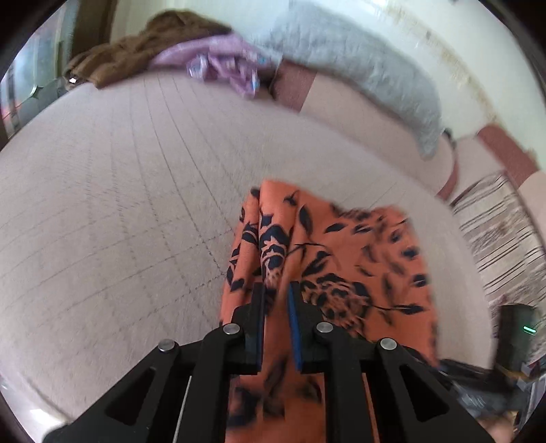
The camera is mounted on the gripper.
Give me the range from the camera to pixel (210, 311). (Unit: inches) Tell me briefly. In this image, the depth of pixel (210, 311) is roughly 5.9 in.
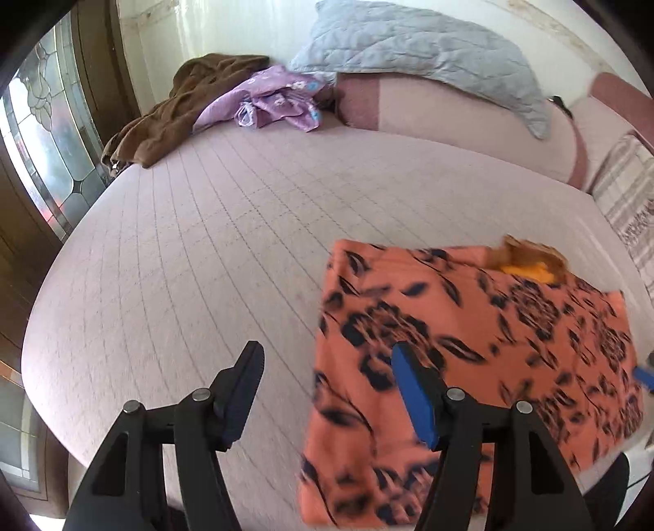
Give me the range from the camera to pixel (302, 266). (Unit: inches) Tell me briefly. In this image, the depth of pixel (302, 266) is roughly 10.0 in.
